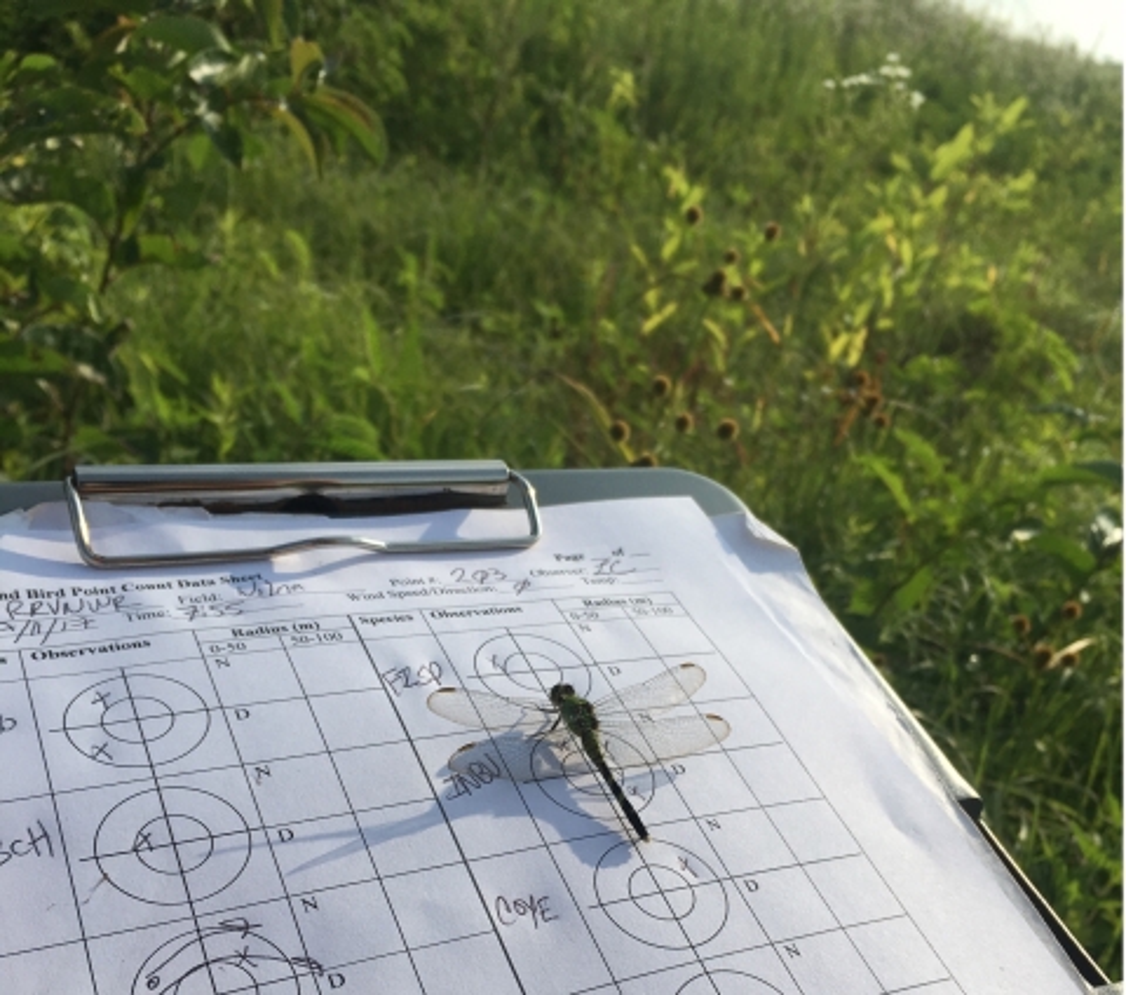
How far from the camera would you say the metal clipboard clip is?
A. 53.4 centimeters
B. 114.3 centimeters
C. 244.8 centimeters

A

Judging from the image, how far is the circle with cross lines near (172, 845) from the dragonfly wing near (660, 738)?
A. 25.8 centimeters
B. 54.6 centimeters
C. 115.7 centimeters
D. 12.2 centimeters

D

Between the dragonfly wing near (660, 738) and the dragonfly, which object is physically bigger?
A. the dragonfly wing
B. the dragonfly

B

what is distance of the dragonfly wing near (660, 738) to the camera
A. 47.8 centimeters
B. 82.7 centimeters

A

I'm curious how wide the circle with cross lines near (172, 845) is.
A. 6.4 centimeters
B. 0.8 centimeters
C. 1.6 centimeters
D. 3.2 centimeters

D

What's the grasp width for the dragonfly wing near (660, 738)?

1.0 centimeters.

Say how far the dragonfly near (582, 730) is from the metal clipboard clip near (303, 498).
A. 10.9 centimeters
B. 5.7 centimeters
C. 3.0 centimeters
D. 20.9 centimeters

A

